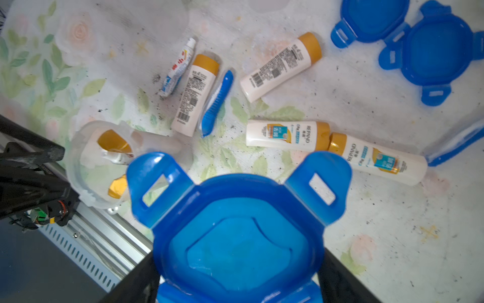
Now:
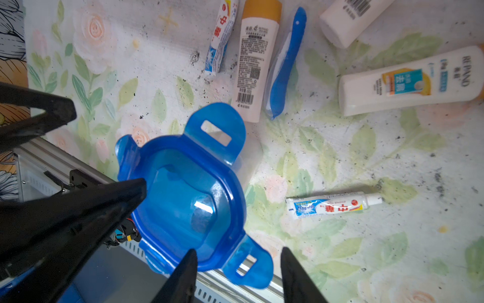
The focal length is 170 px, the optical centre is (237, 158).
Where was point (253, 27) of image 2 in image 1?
[197, 72]
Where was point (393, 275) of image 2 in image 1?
hidden
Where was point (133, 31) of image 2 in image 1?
[112, 45]
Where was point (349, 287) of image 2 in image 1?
hidden
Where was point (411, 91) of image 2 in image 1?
[280, 138]
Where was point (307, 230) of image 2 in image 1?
hidden
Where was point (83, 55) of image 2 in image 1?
[61, 47]
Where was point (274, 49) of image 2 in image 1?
[212, 90]
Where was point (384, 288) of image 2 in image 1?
hidden
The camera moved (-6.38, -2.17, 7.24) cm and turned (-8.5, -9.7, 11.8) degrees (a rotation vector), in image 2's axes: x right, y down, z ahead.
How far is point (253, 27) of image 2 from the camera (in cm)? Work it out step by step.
Match in image 1: (197, 72)
Lens distortion: small, but non-square pixels can throw off triangulation
Depth by eye ≈ 18.0 cm
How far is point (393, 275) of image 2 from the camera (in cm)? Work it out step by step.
Match in image 1: hidden, so can't triangulate
Depth by eye ≈ 21.9 cm
